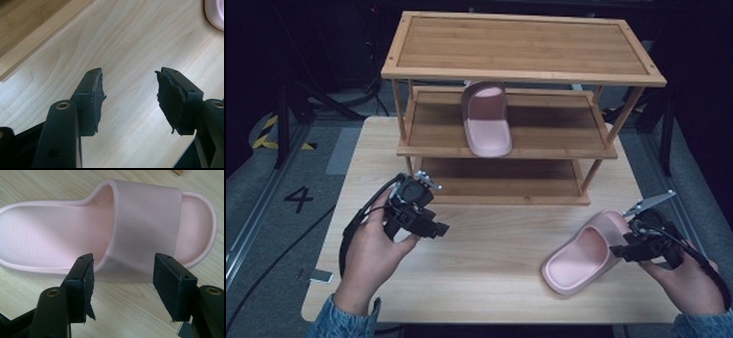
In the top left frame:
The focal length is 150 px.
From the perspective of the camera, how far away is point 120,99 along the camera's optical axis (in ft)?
0.777

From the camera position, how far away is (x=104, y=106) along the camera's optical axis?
233 mm

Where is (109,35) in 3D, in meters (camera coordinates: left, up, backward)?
(0.004, 0.080, -0.250)

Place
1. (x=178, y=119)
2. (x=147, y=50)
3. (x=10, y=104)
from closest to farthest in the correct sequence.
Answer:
(x=178, y=119) → (x=10, y=104) → (x=147, y=50)

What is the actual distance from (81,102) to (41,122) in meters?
0.170

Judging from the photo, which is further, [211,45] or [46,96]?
[211,45]

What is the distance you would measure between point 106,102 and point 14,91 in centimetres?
13.2

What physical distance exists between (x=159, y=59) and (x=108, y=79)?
9.3 centimetres

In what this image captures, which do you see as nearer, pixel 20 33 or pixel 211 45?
pixel 20 33

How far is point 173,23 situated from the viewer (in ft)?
0.872

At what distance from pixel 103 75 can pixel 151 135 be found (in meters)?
0.121

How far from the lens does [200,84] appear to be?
0.254m

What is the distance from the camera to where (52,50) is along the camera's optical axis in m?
0.237

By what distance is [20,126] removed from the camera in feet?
0.716

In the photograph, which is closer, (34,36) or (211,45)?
(34,36)

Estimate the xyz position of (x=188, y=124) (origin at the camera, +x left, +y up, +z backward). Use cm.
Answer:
(-4.1, -2.2, -8.0)

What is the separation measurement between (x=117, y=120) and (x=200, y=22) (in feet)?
0.768

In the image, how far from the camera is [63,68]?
0.771ft

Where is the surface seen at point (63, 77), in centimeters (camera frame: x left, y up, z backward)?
(7.3, 1.0, -23.3)

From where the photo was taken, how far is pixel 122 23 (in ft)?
0.837

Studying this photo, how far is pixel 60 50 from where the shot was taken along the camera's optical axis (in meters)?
0.239

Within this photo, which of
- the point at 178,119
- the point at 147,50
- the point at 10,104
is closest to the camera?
the point at 178,119

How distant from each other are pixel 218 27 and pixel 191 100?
0.261m
